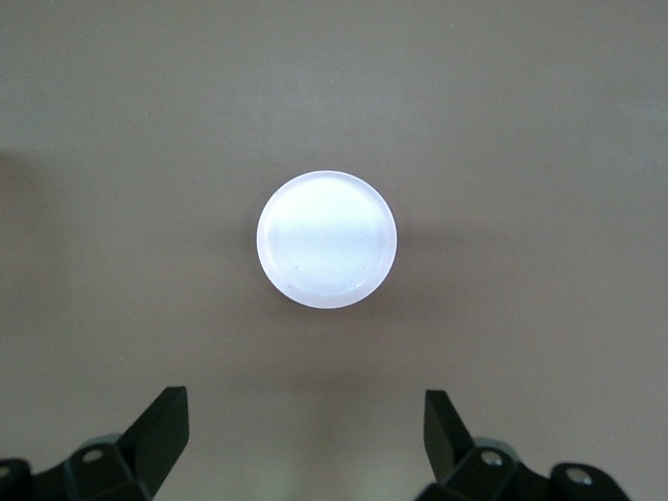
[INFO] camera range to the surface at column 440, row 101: 0.512 m
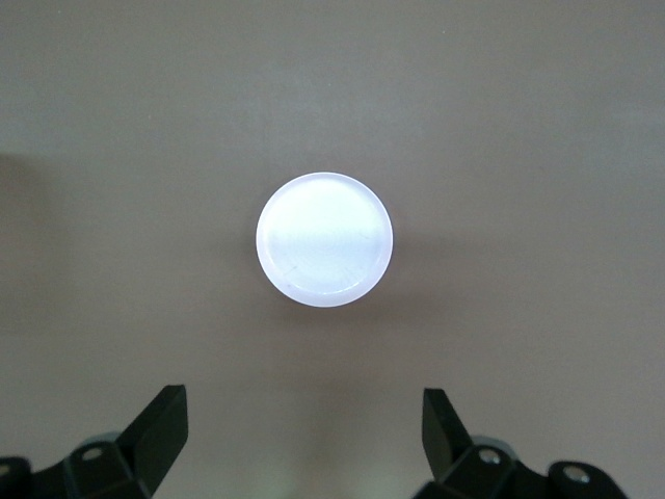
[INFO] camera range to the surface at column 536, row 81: 0.522 m
